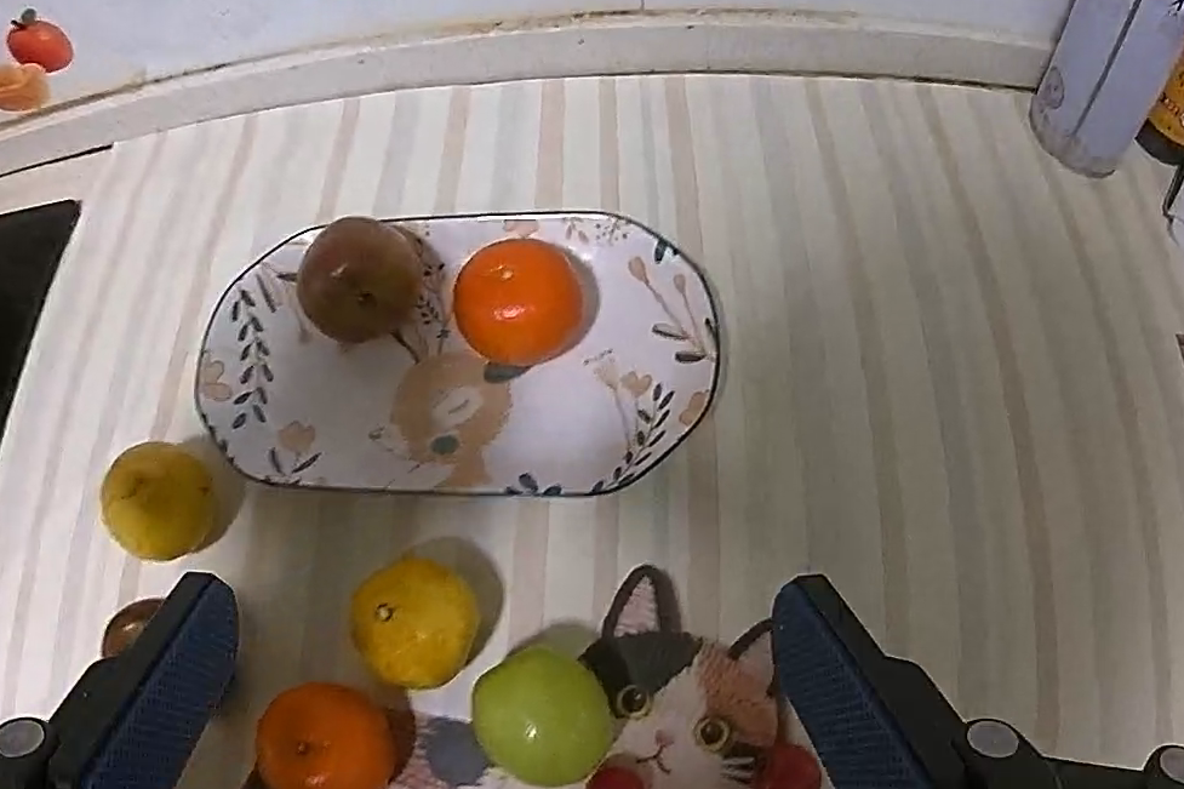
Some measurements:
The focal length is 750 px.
1. To grab the orange at (516, 298) from the side while staying clear of the yellow citrus, approach from its left or right side, camera's view? Answer in JSON.
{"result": "right"}
2. If the yellow citrus's image x-coordinate (increasing rightward) were mistakenly reported using the brown pear's, would the value be too small or too large? Answer in JSON.
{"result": "too large"}
3. After a vertical flip of this frame, where would the brown pear appear: left or right? Answer in JSON.
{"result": "left"}
4. If you read the image row by row starting at the bottom edge, which of the orange at (516, 298) or the yellow citrus comes up first? Answer in JSON.
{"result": "the yellow citrus"}
